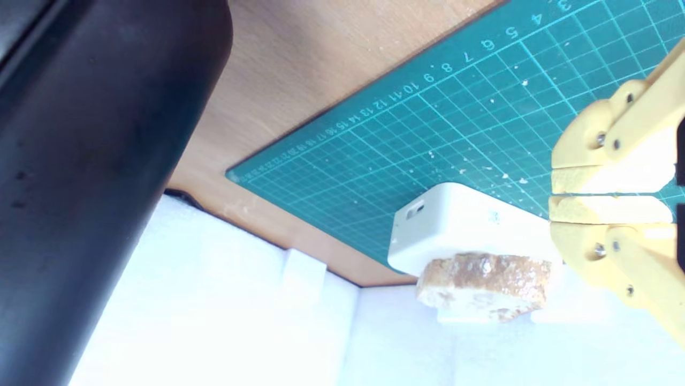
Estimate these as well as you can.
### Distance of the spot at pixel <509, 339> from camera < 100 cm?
yes

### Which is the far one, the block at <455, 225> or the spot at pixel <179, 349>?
the spot at pixel <179, 349>

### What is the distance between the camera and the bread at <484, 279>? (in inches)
Roughly 12.7 in from the viewpoint.

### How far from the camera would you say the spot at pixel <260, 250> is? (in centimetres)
I'd say 63.7 cm.

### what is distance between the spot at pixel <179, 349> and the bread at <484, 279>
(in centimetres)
Close to 40.4 cm.

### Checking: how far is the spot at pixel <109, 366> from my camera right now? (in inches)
Approximately 18.8 in.

